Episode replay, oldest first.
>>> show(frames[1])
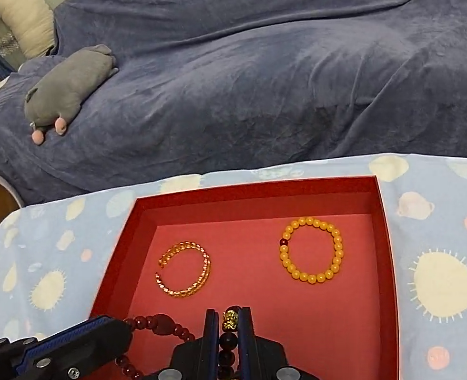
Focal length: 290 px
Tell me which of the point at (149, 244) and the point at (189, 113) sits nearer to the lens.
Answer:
The point at (149, 244).
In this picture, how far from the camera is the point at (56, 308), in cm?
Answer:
29.9 centimeters.
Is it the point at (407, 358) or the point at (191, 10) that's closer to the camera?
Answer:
The point at (407, 358).
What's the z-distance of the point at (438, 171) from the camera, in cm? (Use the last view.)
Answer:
27.3 centimeters.
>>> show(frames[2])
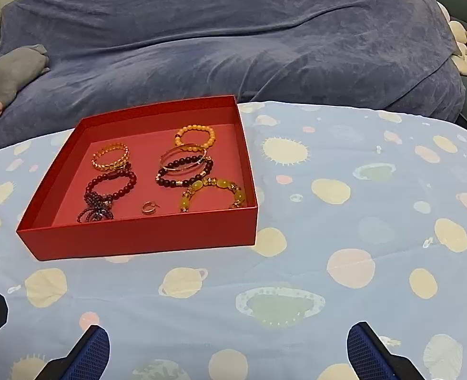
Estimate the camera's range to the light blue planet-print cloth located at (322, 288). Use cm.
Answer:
23.8 centimeters.
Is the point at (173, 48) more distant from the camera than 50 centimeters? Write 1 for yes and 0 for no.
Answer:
1
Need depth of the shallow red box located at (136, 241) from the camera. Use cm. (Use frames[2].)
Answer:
25.9 centimeters.
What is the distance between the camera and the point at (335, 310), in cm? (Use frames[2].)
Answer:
22.1 centimeters.
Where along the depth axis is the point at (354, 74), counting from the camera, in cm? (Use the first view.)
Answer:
61.9 centimeters.
